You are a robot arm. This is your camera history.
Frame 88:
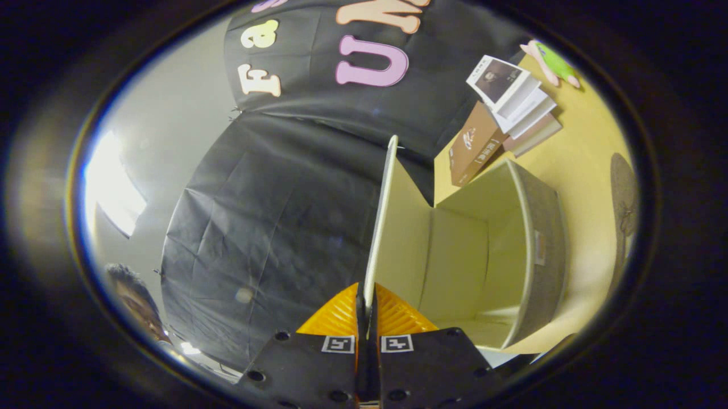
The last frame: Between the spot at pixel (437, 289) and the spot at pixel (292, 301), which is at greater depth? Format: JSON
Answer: {"estimate": "spot at pixel (292, 301)"}
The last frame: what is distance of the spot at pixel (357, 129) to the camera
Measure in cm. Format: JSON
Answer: {"estimate_cm": 92.3}
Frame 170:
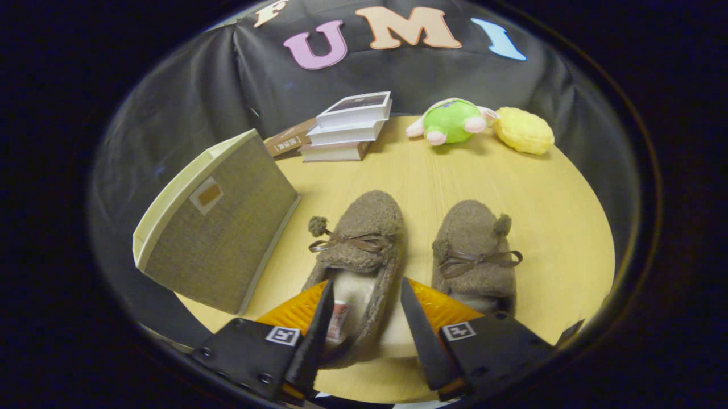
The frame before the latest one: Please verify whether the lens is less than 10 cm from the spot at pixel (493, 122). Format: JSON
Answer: {"estimate": false}
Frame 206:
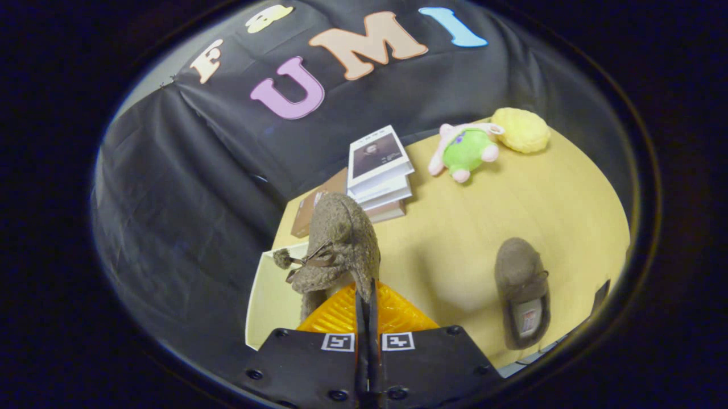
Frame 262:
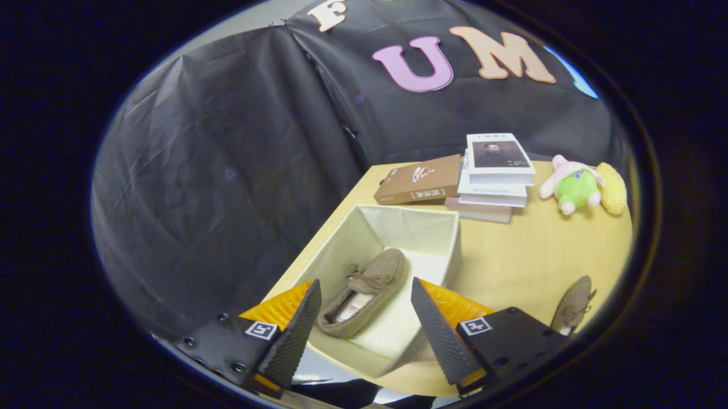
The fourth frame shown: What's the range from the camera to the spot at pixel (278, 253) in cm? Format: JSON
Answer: {"estimate_cm": 68.4}
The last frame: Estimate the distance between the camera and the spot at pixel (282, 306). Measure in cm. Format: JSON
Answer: {"estimate_cm": 9.4}
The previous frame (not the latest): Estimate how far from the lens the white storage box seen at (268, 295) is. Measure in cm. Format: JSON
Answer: {"estimate_cm": 32.6}
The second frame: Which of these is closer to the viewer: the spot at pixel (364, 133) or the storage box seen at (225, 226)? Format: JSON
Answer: {"estimate": "storage box seen at (225, 226)"}
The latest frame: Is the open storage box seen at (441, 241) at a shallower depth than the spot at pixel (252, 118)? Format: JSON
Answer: {"estimate": true}
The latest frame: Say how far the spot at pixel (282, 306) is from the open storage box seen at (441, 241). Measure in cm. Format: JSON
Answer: {"estimate_cm": 26.3}
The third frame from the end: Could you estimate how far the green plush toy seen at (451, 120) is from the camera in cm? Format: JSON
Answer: {"estimate_cm": 30.8}
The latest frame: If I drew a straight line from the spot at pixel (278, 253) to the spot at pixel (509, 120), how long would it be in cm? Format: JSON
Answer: {"estimate_cm": 112.7}
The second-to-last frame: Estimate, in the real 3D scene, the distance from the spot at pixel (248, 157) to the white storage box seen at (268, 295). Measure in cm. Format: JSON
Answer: {"estimate_cm": 83.0}
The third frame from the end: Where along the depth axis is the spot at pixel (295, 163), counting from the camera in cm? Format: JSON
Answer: {"estimate_cm": 45.6}
